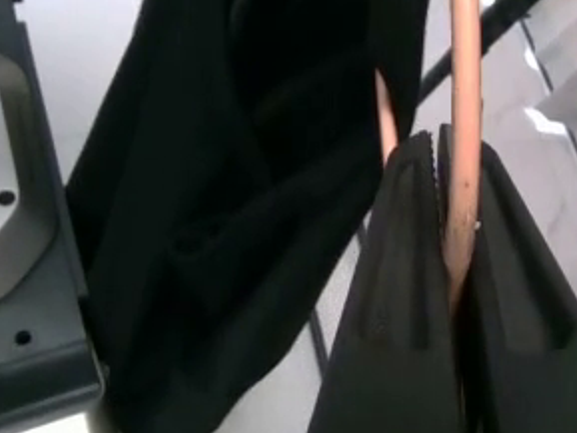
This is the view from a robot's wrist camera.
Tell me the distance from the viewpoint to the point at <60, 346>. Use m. I'd say 0.31 m.
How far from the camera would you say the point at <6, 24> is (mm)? Roughly 366 mm from the viewpoint.
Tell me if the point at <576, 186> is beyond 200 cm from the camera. nope
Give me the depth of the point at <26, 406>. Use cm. Roughly 29 cm from the viewpoint.
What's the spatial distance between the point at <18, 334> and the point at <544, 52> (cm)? Close to 158 cm.
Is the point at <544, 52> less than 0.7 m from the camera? nope
